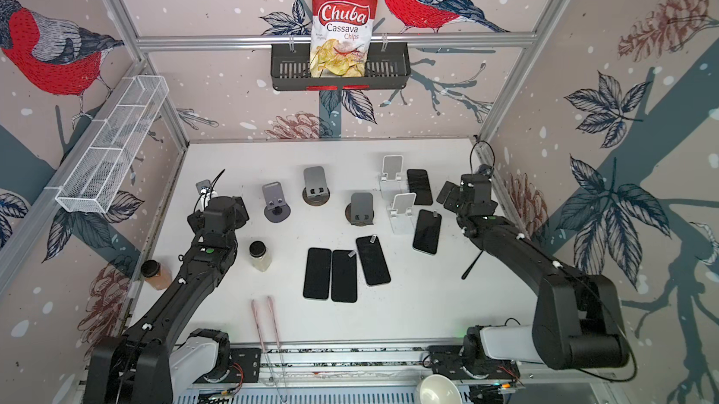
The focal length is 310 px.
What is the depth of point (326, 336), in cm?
78.5
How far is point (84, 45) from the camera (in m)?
0.78
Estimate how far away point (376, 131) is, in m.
1.26
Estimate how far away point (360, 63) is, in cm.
89.8
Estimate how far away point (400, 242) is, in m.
0.95
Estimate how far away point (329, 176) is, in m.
1.12
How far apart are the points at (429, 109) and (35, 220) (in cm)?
116.8
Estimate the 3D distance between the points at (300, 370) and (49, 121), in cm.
80.2
